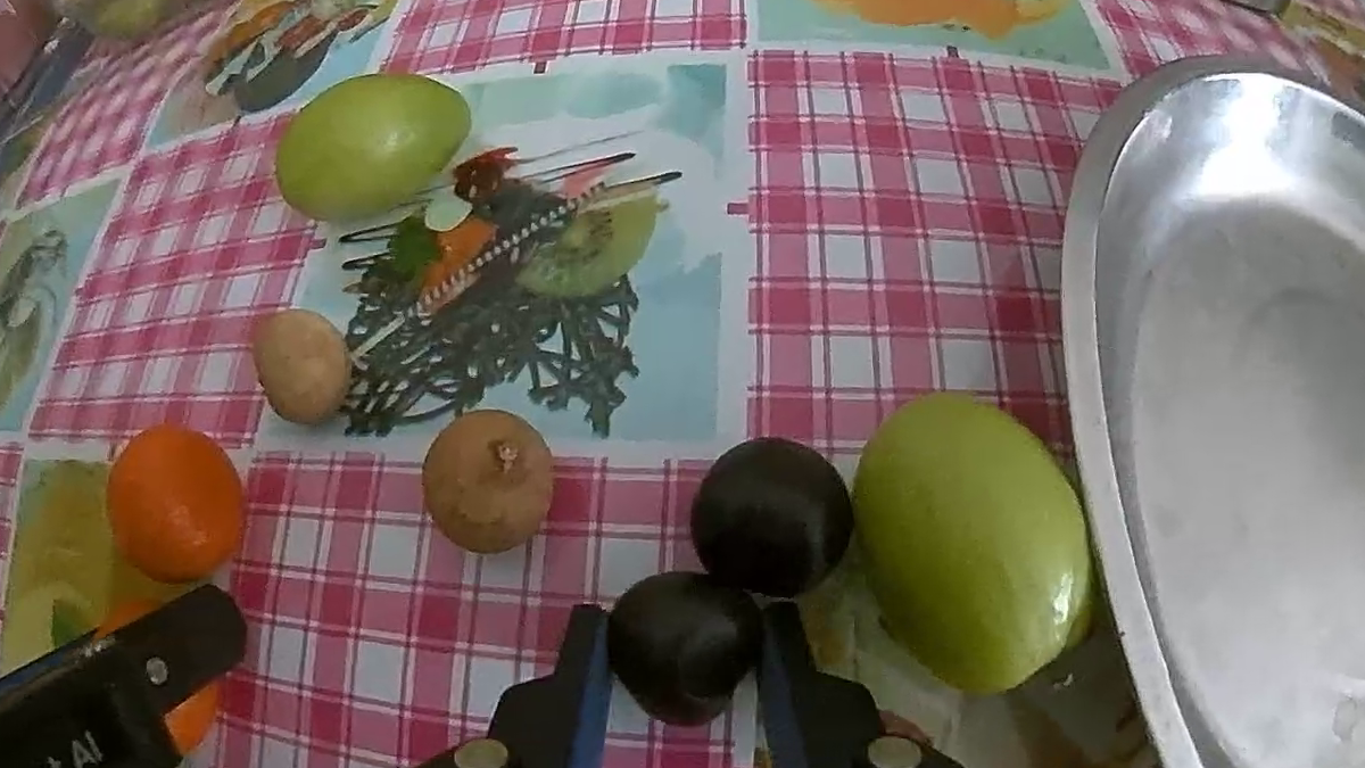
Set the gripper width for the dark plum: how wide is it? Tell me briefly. Looks like 2.5 cm.
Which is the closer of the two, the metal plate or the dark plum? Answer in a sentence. That would be the dark plum.
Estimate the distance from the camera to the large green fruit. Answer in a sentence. The large green fruit sits about 9.7 cm away.
